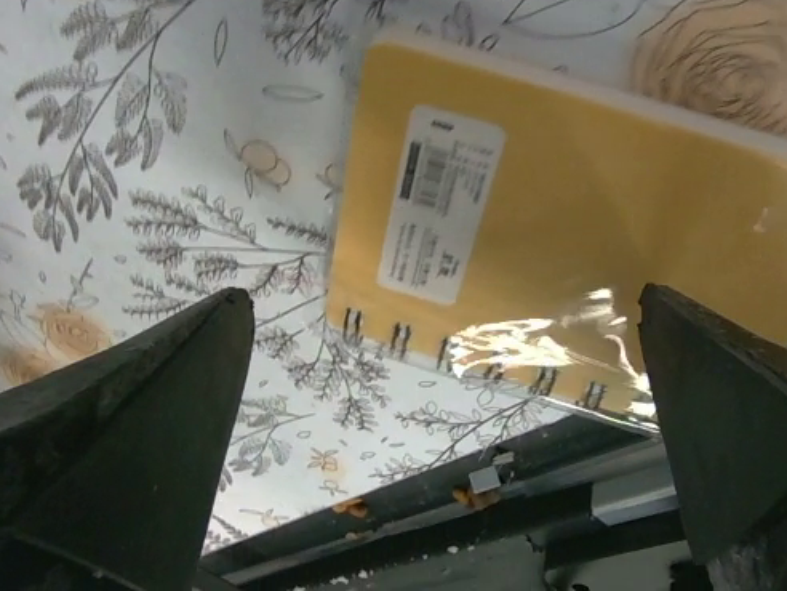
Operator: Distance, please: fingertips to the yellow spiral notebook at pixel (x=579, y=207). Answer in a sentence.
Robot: The yellow spiral notebook at pixel (x=579, y=207) lies roughly 35 mm from the fingertips.
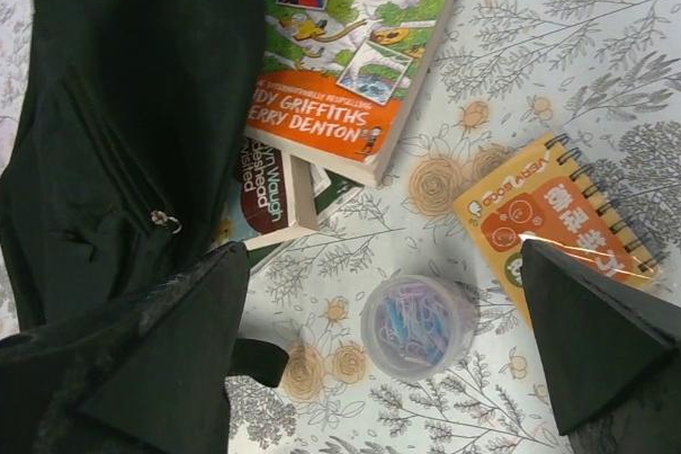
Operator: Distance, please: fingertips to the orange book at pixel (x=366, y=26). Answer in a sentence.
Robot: The orange book at pixel (x=366, y=26) lies roughly 229 mm from the fingertips.
